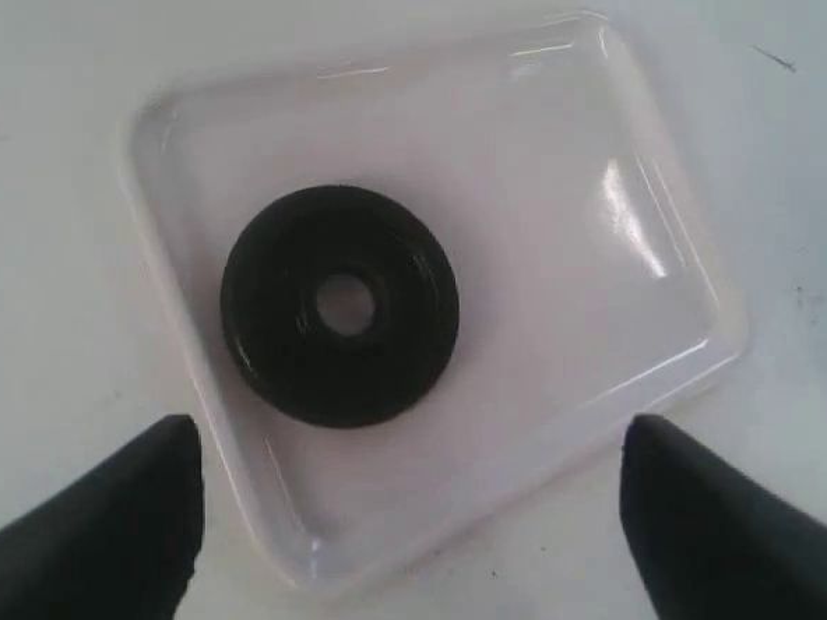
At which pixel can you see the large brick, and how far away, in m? not visible
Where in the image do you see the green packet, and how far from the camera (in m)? not visible
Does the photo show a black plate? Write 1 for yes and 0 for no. 1
